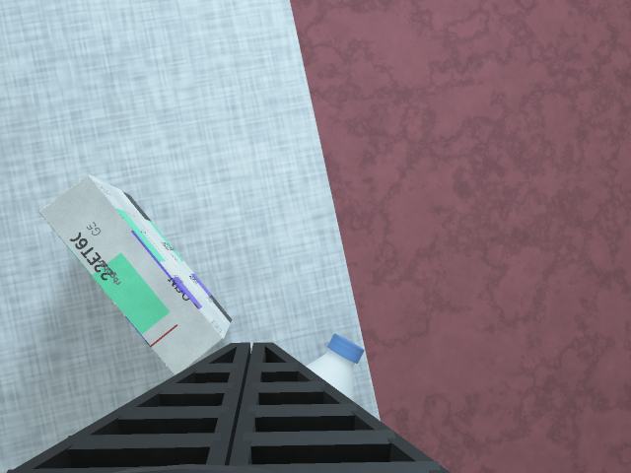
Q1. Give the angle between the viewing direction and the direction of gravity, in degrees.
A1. 7

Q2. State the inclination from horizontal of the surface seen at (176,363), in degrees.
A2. 0

